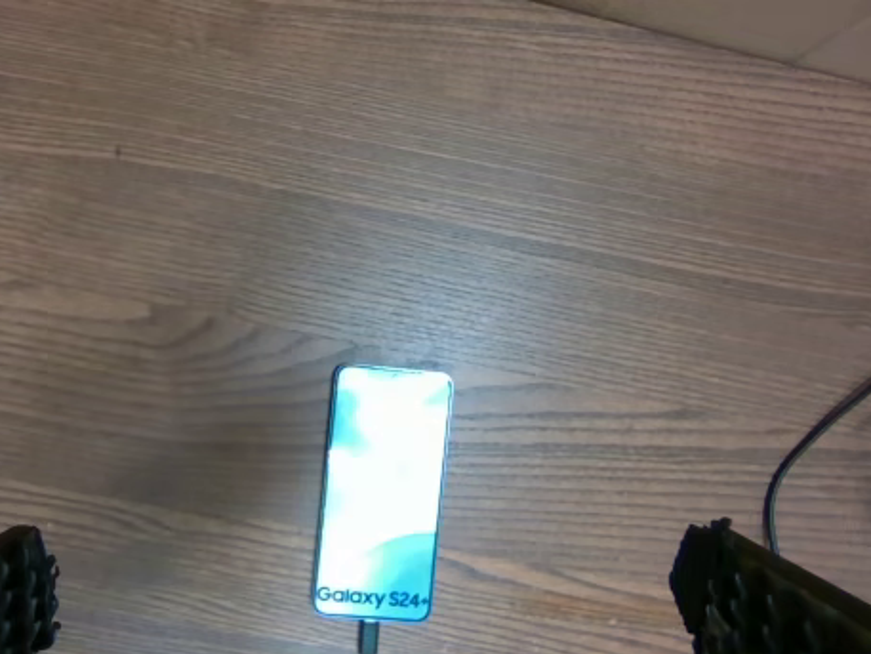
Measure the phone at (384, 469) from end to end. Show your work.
Physical span ≈ 15.8 cm
Opposite edges: (370, 618), (395, 368)
Span in the image = √((395 − 370)² + (618 − 368)²) = 251 px
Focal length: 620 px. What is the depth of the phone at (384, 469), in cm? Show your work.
Distance = focal length × physical span / span in the image = 620 × 15.8 / 251 = 39.0 cm
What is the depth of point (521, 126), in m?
0.418
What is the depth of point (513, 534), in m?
0.406
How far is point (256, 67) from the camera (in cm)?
40.3
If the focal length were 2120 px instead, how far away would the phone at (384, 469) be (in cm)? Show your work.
Distance = focal length × physical span / span in the image = 2120 × 15.8 / 251 = 133.5 cm
